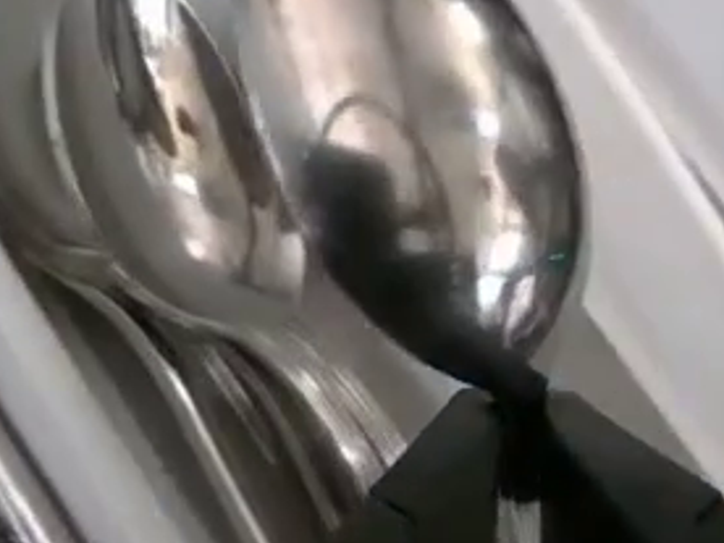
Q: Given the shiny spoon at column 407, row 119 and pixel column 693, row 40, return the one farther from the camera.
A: Pixel column 693, row 40
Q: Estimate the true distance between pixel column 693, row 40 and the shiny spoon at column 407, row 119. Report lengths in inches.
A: Approx. 5.6 inches
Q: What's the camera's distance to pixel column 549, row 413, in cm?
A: Approx. 9.4 centimetres
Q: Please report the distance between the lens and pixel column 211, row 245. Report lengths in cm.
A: Approx. 12.5 centimetres
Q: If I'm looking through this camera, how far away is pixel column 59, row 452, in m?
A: Approx. 0.115 metres
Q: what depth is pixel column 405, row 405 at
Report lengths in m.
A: Approx. 0.144 metres
